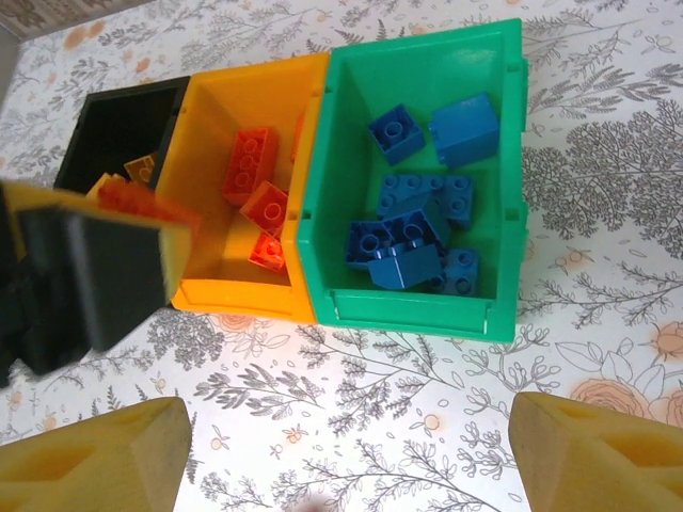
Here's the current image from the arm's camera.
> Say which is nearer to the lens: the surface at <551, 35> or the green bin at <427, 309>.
the green bin at <427, 309>
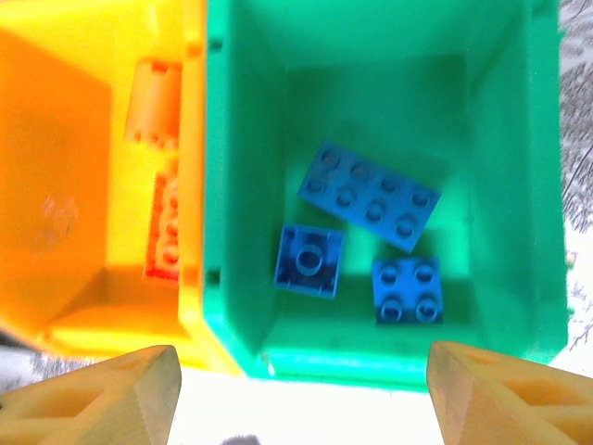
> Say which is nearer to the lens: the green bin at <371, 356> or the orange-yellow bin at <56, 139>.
the green bin
